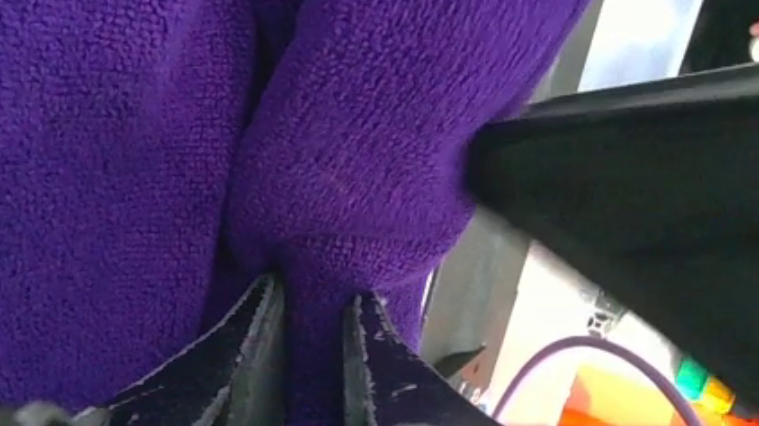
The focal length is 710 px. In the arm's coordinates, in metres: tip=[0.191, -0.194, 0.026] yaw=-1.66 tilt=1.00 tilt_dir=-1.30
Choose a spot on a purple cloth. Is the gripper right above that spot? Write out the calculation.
Purple cloth: at (133, 42)
Going straight down, the gripper lands at: (266, 267)
Error right in the image ~ -0.024 m
Error up in the image ~ 0.059 m
Image right, in the arm's axes = (cos(yaw), sin(yaw)) = (cos(-1.66), sin(-1.66)) = (-0.089, -0.996)
Image up, in the arm's axes = (-sin(yaw), cos(yaw)) = (0.996, -0.089)
Move = error right * image right + error up * image up = -0.024 * (-0.089, -0.996) + 0.059 * (0.996, -0.089) = (0.061, 0.019) m
Goal = tip + move = (0.191, -0.194) + (0.061, 0.019) = (0.252, -0.175) m
Length of the move = sqrt(0.061**2 + 0.019**2) = 0.064 m
Lined up (within 0.02 m)? 0.064 >= 0.02, so no
